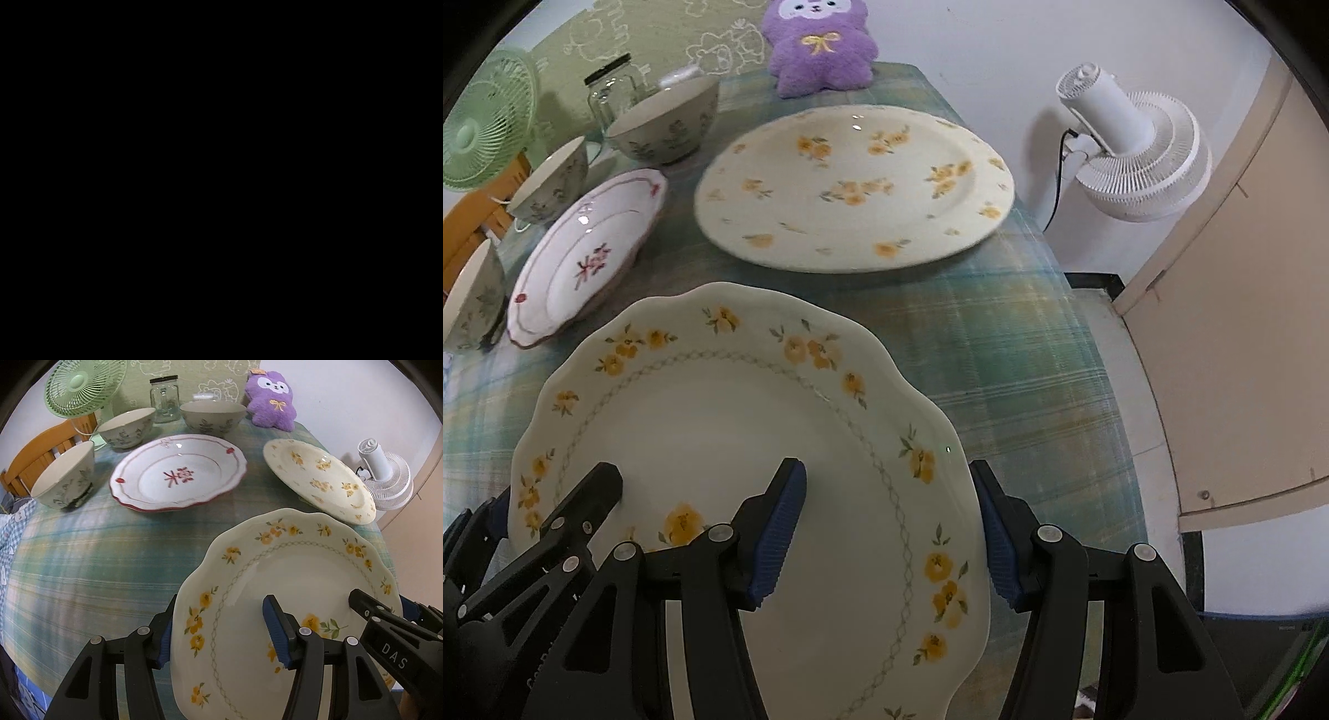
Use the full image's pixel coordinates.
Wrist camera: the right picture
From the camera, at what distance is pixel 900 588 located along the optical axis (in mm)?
100

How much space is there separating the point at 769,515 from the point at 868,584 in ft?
0.16

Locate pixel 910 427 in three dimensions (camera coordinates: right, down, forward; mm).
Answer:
(9, 15, 109)

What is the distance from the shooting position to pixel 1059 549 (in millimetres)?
67

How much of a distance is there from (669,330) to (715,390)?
0.04m

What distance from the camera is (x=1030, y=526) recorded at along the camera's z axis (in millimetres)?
78

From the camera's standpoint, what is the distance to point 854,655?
0.10m

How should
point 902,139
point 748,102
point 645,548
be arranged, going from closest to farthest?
point 645,548 < point 902,139 < point 748,102

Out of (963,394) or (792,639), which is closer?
(792,639)

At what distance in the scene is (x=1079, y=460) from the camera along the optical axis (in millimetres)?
146

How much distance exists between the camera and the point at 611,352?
0.398 ft

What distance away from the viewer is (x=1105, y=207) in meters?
0.42

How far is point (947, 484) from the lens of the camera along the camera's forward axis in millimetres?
98

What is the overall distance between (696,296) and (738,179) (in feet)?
0.37

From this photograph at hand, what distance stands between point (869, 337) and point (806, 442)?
0.05m

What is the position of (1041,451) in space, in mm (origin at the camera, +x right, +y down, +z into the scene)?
(75, 34, 148)

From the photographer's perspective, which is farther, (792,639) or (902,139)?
(902,139)
